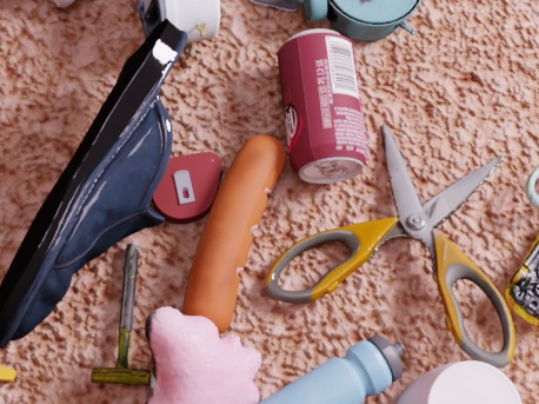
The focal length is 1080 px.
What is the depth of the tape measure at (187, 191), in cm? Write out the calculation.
Opposite edges: (187, 154), (187, 222)
Physical span across the line of sight ≈ 5.3 cm
Span in pixels = 222 - 154 = 68 px
Depth = focal length * physical span / span in pixels = 1080 * 5.3 / 68 = 84.2 cm
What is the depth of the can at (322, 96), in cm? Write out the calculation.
Opposite edges: (308, 30), (334, 182)
Physical span across the line of sight ≈ 12.4 cm
Span in pixels = sqrt((334 - 308)^2 + (182 - 30)^2) = 154 px
Depth = focal length * physical span / span in pixels = 1080 * 12.4 / 154 = 87.0 cm
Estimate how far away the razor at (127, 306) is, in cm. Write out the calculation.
Opposite edges: (130, 243), (130, 384)
Physical span across the line of sight ≈ 10.5 cm
Span in pixels = 384 - 243 = 141 px
Depth = focal length * physical span / span in pixels = 1080 * 10.5 / 141 = 80.4 cm
